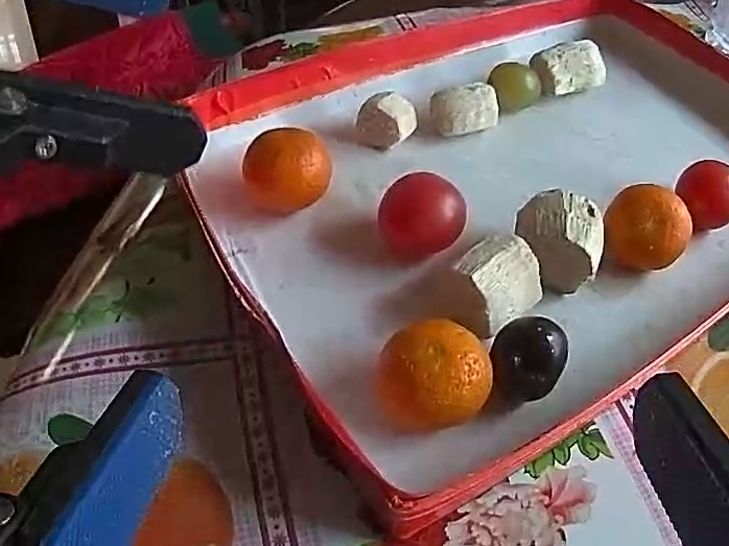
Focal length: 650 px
To reach the orange near x=436, y=366, does the red-rimmed tray near x=313, y=273 need to go left or right, judging by the image?
right

Does the dark fruit near x=528, y=352 have to move left or right to be centred horizontally in the picture?
left

Is the 8 centimeters finger gap wide enough to fit the red tomato near x=424, y=211? (Y/N)
Y

Is the orange near x=436, y=366 too wide to fit in a gripper that opens to 2.1 centimeters? (Y/N)
Y

To place the red tomato near x=424, y=211 at the red-rimmed tray near x=313, y=273, which direction across the image would it travel, left or right?
left

Measured from the red tomato near x=424, y=211, is the dark fruit near x=528, y=352 up or down in the camera frame?
down

